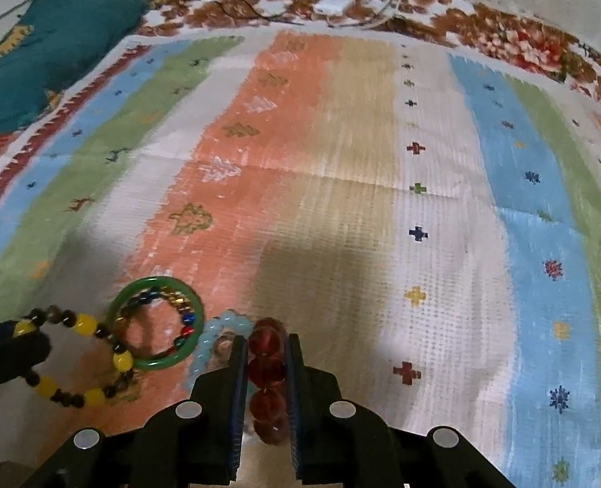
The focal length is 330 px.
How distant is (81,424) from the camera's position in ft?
0.559

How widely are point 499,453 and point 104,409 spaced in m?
0.270

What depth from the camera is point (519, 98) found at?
42.9 cm

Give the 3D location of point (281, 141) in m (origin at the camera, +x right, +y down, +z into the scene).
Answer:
(-0.018, -0.109, 0.343)

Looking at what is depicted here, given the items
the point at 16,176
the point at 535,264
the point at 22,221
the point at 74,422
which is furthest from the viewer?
the point at 16,176

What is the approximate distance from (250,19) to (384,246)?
2.160 ft

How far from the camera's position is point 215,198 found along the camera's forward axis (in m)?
0.294

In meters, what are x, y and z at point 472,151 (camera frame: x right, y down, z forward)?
(0.196, -0.108, 0.333)

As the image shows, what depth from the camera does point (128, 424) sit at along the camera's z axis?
175 millimetres

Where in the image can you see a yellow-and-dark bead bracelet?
[78, 363]

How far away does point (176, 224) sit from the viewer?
0.909 feet

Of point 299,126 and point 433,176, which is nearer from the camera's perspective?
point 433,176

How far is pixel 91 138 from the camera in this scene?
381 mm

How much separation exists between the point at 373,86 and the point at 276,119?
6.21 inches

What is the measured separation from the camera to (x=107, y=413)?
0.178 m

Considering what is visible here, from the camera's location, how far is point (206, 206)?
0.945ft

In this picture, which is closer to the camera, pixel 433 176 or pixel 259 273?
pixel 259 273

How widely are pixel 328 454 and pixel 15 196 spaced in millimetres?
479
